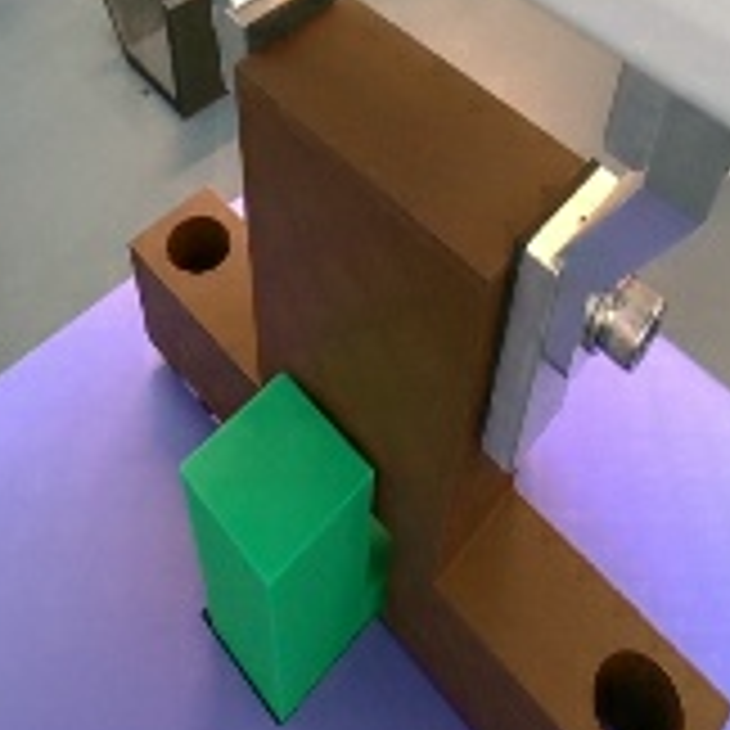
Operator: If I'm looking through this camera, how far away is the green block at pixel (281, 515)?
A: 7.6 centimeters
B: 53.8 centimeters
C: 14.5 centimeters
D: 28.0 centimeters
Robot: C
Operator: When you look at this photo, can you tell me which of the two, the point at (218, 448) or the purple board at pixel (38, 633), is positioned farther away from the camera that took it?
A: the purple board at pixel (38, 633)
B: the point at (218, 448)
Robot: A
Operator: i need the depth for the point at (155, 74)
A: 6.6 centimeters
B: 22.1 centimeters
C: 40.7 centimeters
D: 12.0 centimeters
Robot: C
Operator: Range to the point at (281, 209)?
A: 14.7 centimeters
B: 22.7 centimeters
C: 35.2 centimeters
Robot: A
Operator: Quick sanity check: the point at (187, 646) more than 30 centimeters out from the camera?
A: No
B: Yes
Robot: A
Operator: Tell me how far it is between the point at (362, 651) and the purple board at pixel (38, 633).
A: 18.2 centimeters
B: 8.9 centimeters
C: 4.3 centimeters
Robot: B
